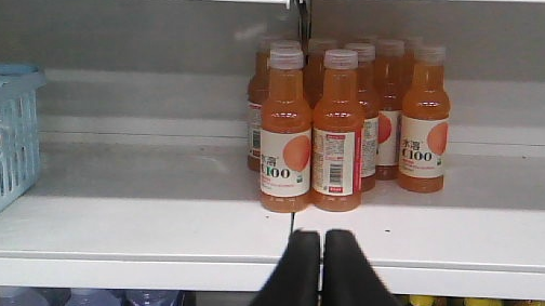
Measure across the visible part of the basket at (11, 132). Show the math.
True span ≈ 17.9 cm
Opposite edges: (11, 65), (11, 202)
Span in pixels = 202 - 65 = 137 px
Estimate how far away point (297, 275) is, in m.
0.094
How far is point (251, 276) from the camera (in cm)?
55.8
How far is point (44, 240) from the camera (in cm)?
58.0
